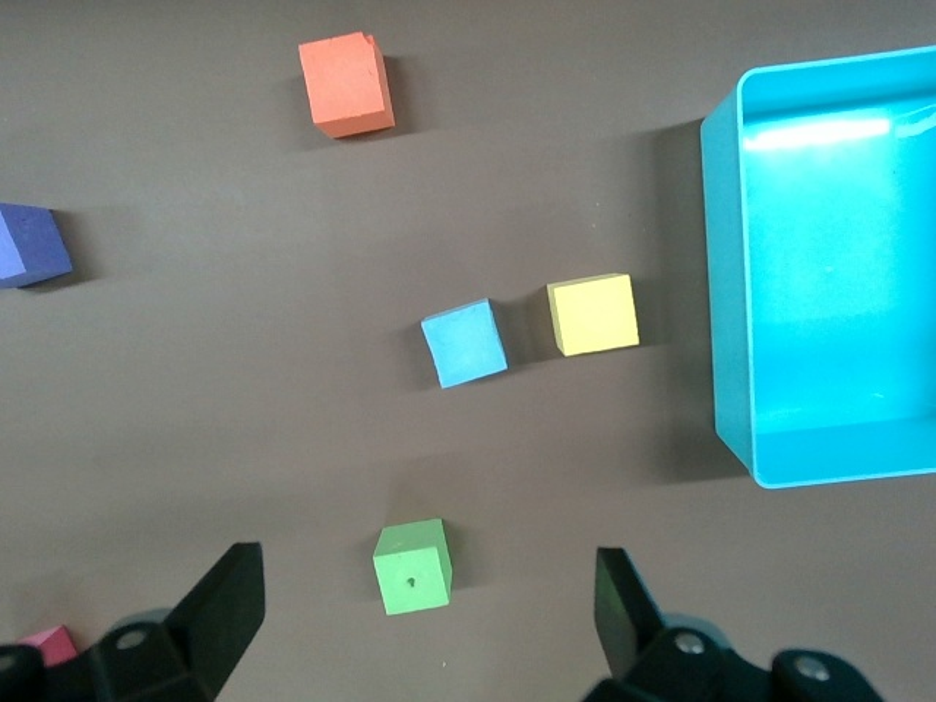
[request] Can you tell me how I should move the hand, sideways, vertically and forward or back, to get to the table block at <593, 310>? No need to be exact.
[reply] It's 116 mm to the right, 59 mm up and 320 mm forward.
